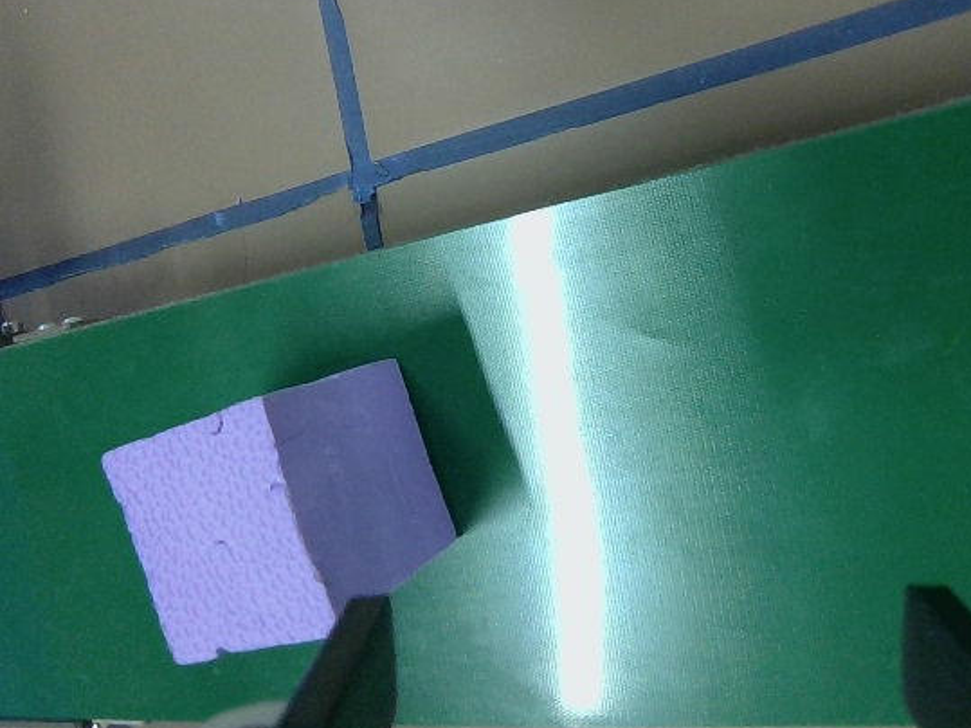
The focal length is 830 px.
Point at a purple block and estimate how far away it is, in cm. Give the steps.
Pixel: (271, 509)
Opposite edges: (143, 571), (430, 466)
Size in the image = √((430 − 143)² + (571 − 466)²) = 306 px
True size ≈ 8.4 cm
Distance from the camera = focal length × true size / size in the image = 830 × 8.4 / 306 = 22.8 cm
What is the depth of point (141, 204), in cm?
38.2
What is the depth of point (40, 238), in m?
0.41
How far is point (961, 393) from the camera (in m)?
0.20
